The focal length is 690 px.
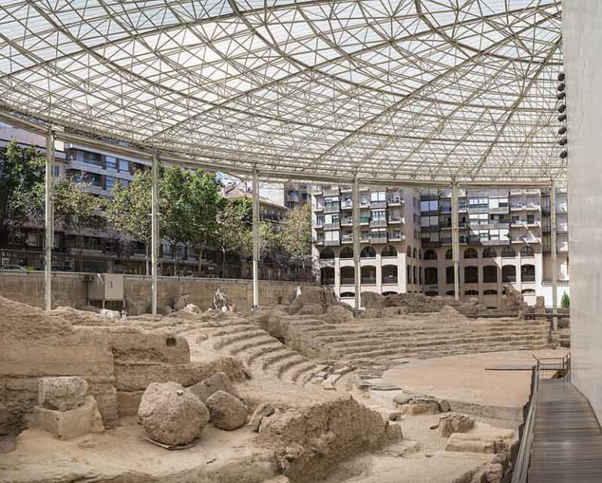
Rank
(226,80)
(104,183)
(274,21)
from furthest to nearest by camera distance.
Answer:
1. (104,183)
2. (226,80)
3. (274,21)

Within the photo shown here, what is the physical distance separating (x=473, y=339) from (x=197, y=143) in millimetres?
20554

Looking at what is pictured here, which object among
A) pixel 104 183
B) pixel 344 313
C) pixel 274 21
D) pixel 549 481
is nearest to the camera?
pixel 549 481

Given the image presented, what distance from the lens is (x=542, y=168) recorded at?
2165 inches

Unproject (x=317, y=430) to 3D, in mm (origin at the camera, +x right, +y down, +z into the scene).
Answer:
(359, 4016, 14766)

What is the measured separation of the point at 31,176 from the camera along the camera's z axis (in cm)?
5122

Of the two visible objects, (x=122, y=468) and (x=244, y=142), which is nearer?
(x=122, y=468)

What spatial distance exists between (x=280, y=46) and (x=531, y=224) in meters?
55.4

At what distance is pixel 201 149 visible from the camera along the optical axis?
43719mm

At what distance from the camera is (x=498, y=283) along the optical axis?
7975 cm

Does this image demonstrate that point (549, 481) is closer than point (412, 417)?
Yes

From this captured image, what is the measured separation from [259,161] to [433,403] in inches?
1131

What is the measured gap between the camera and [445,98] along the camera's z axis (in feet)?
134

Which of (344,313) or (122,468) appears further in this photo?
(344,313)

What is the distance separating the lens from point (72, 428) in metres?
13.3

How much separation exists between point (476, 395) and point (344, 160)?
3050 cm

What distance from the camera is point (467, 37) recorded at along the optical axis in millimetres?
32125

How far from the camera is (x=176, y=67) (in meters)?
32.8

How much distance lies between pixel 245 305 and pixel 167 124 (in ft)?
47.1

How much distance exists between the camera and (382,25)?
101ft

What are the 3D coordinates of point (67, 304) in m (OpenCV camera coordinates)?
(-11.68, 3.16, 34.72)

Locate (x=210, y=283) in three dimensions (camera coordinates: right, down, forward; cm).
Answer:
(-593, 275, 4541)

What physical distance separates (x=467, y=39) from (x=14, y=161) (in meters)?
34.4
